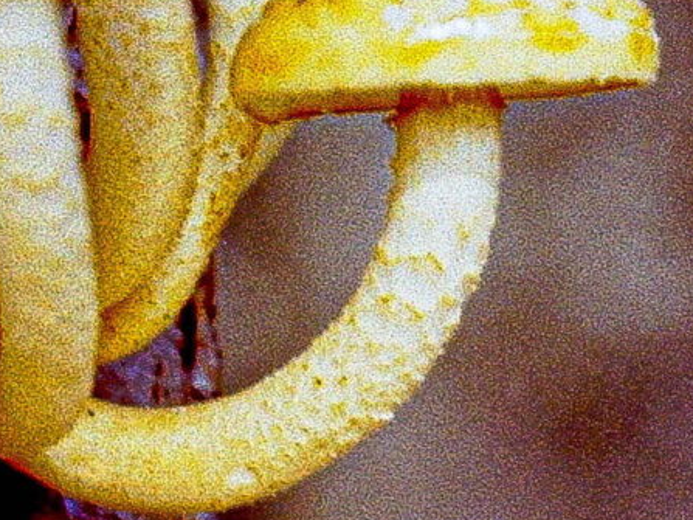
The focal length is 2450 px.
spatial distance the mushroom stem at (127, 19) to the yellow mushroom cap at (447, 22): 5.4 centimetres
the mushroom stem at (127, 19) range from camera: 36.0 centimetres
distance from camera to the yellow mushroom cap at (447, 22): 33.2 centimetres
